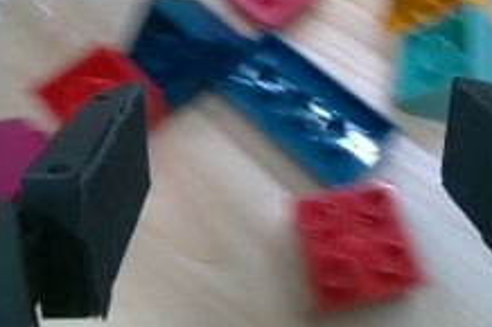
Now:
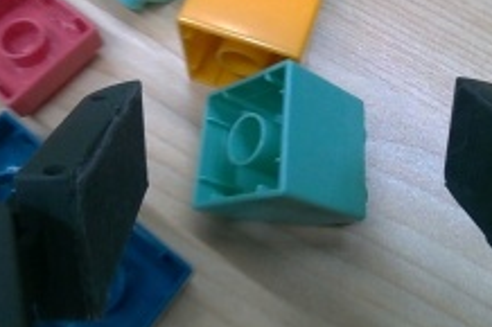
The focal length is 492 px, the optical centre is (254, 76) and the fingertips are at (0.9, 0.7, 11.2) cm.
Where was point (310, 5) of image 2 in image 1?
out of view
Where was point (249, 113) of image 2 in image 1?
[439, 39]
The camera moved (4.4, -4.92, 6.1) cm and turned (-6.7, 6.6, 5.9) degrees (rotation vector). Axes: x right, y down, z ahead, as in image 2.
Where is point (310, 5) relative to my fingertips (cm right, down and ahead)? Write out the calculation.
Match in image 1: out of view, so can't triangulate
Depth by eye ≈ 12.0 cm
Right of the camera = (x − centre x) × depth ÷ focal length = (310 − 254) × 12.0 ÷ 492 = 1.4 cm
Down from the camera = (y − centre y) × depth ÷ focal length = (5 − 76) × 12.0 ÷ 492 = -1.7 cm
From the fingertips = (right, down, depth) − fingertips = (1.4, -1.7, 12.0) − (0.9, 0.7, 11.2) = (0.5, -2.4, 0.8) cm
Is that point where the fingertips would close? no
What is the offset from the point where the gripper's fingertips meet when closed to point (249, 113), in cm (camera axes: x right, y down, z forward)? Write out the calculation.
Match in image 1: (439, 39)
Lens distortion: small
Without the rotation = (439, 39) rotated by (6.7, -6.6, -5.9) degrees = (372, -33)
Disparity in y = -33 − 113 = -146 px
Pixels from centre = -33 − 76 = -109 px
Depth = (focal length × move down − pixels from centre × move ahead) ÷ disparity = (492 × (-4.92) − (-109) × 6.1) ÷ (-146) = (-2420.64 − (-664.9)) ÷ (-146) = -1755.74 ÷ (-146) = 12.0 cm
Right of the camera = (x − centre x) × depth ÷ focal length = (249 − 254) × 12.0 ÷ 492 = -0.1 cm
Down from the camera = (y − centre y) × depth ÷ focal length = (113 − 76) × 12.0 ÷ 492 = 0.9 cm
From the fingertips = (right, down, depth) − fingertips = (-0.1, 0.9, 12.0) − (0.9, 0.7, 11.2) = (-1.0, 0.2, 0.8) cm
Is that point where the fingertips would close? maybe
